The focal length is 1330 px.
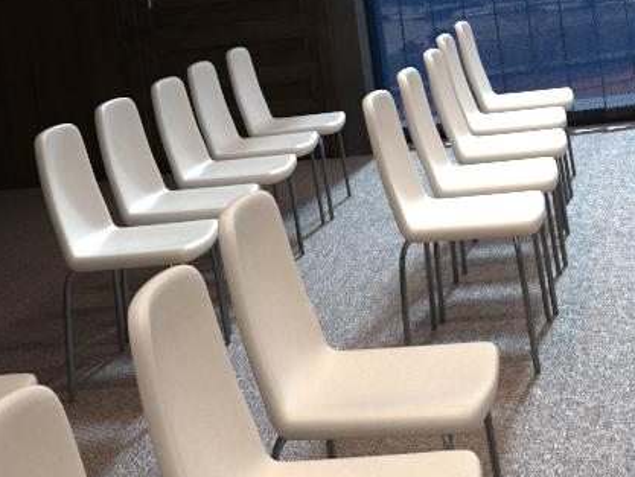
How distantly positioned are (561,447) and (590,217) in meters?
2.57

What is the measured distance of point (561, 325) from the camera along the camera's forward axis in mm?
4862

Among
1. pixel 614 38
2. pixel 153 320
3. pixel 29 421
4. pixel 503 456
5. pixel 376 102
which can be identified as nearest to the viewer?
pixel 29 421

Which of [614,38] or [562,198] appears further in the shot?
[614,38]

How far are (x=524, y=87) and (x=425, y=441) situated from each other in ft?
15.9

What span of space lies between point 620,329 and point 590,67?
400cm

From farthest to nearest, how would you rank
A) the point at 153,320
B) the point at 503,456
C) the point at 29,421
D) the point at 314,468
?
the point at 503,456
the point at 314,468
the point at 153,320
the point at 29,421

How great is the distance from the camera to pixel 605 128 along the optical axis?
840 centimetres

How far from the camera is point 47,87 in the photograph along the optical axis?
29.5 feet

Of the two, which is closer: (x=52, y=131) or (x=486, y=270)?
(x=52, y=131)

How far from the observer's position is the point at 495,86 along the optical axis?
8583 millimetres

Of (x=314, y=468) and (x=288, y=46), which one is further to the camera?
(x=288, y=46)

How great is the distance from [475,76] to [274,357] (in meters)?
4.11

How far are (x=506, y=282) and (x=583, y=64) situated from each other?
3343 mm

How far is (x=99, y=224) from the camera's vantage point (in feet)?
16.6

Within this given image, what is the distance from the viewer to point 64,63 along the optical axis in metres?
8.93

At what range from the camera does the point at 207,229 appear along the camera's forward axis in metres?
4.95

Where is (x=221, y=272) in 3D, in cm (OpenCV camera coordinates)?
(-36, 12, 527)

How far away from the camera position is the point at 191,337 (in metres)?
2.64

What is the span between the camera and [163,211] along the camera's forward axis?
17.5 ft

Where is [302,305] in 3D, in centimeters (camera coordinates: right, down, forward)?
(-4, 15, 333)

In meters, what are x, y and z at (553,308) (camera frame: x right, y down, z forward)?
(0.85, 0.24, 4.98)

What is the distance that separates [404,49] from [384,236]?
2.46 m
